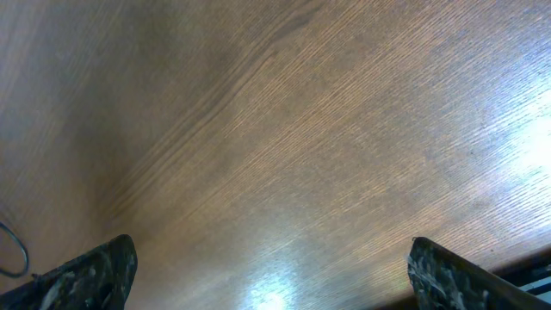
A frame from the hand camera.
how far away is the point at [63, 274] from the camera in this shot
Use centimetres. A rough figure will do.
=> I'd estimate 7 cm.
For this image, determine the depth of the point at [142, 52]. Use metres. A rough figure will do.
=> Somewhere near 0.35 m.
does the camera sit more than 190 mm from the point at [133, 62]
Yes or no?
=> Yes.
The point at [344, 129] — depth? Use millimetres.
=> It's about 290 mm away.
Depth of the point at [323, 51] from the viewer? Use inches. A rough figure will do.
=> About 11 in.
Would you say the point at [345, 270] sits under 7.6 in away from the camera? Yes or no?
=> No.
